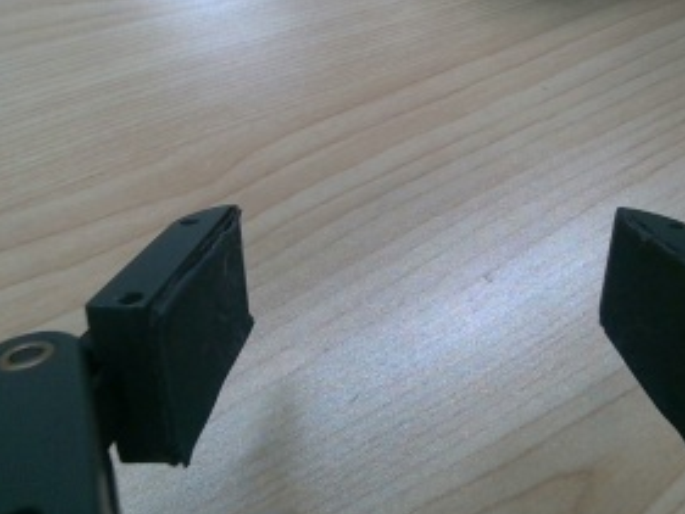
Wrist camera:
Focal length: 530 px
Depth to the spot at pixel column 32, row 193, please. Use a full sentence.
In this image, the depth of the spot at pixel column 32, row 193 is roughly 16.6 cm.
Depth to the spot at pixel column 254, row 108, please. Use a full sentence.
In this image, the depth of the spot at pixel column 254, row 108 is roughly 18.3 cm.
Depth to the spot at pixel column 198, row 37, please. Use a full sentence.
In this image, the depth of the spot at pixel column 198, row 37 is roughly 20.3 cm.
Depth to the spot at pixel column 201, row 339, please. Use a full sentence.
In this image, the depth of the spot at pixel column 201, row 339 is roughly 8.7 cm.
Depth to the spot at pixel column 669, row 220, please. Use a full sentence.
In this image, the depth of the spot at pixel column 669, row 220 is roughly 9.1 cm.
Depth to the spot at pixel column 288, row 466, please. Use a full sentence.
In this image, the depth of the spot at pixel column 288, row 466 is roughly 12.3 cm.
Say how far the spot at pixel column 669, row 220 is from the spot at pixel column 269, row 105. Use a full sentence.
Going straight from the spot at pixel column 669, row 220 to the spot at pixel column 269, row 105 covers 13.3 cm.
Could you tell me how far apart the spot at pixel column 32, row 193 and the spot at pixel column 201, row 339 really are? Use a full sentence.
The Euclidean distance from the spot at pixel column 32, row 193 to the spot at pixel column 201, row 339 measures 11.0 cm.
